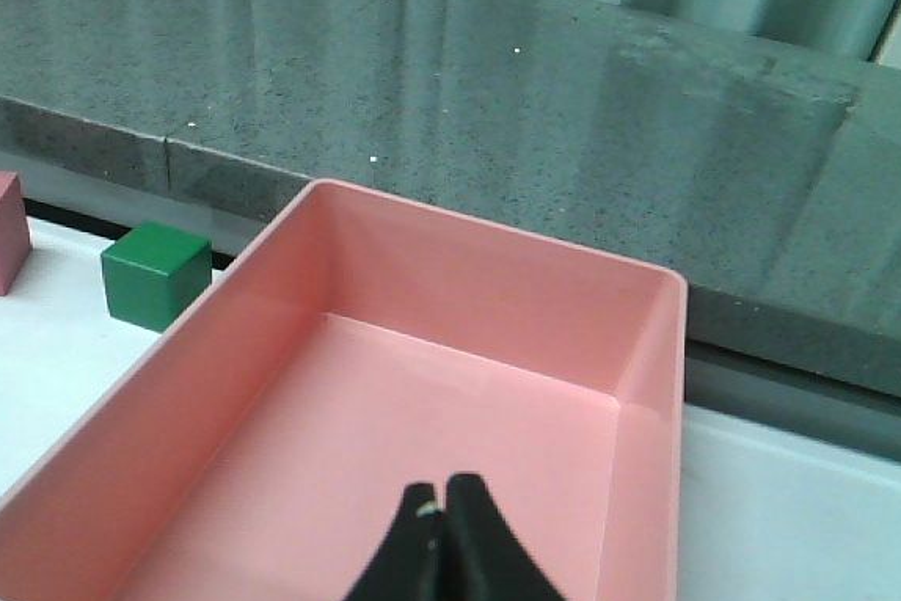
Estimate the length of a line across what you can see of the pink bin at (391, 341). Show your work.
Real size ≈ 26.8 cm
Edges: (47, 454), (678, 443)
Apparent size = √((678 − 47)² + (454 − 443)²) = 631 px
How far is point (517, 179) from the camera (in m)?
0.551
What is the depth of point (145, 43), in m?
0.636
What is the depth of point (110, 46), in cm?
61.9
